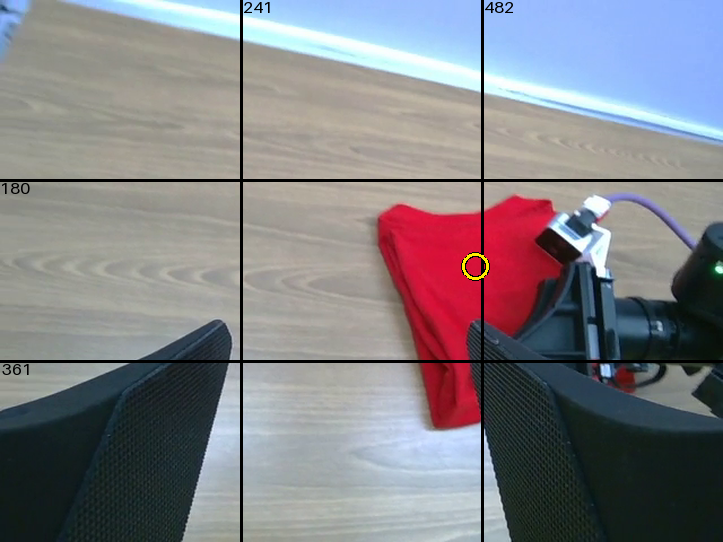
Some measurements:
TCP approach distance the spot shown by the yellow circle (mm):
211
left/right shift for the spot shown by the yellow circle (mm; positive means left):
-120
